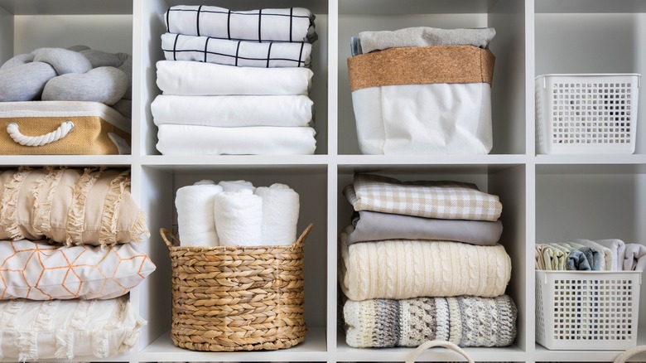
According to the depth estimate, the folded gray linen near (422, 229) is 1.6 m from the camera.
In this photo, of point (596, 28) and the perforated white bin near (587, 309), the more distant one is point (596, 28).
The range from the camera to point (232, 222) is 1.6 m.
